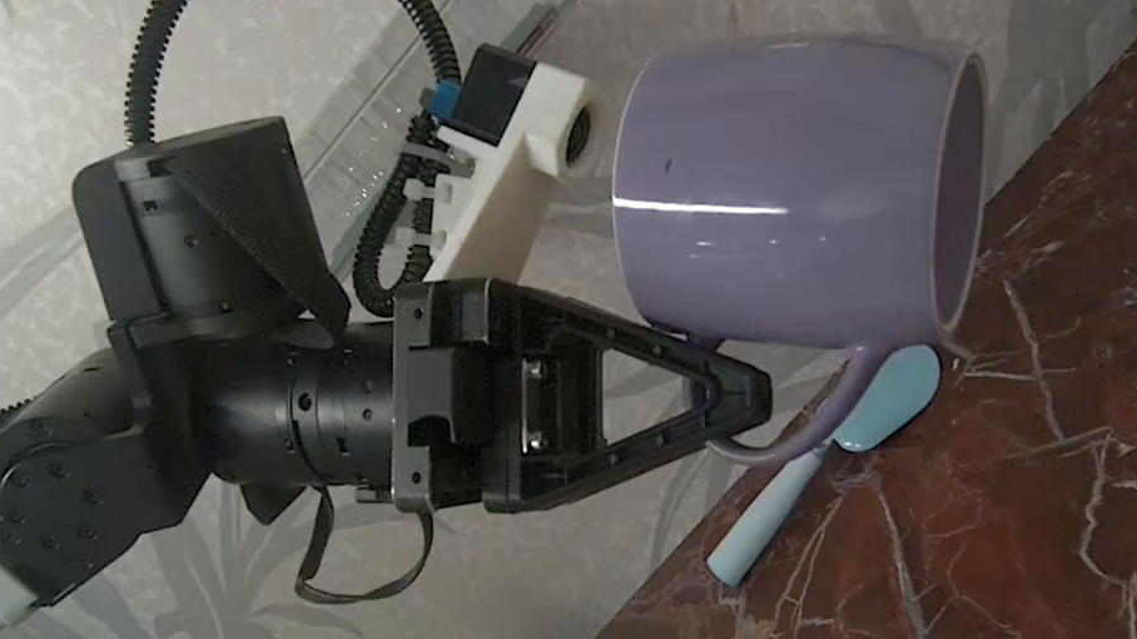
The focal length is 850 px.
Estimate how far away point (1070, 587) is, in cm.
39.3
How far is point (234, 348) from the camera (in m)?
0.305
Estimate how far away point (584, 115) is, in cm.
29.5
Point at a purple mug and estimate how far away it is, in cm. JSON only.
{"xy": [782, 208], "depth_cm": 22.8}
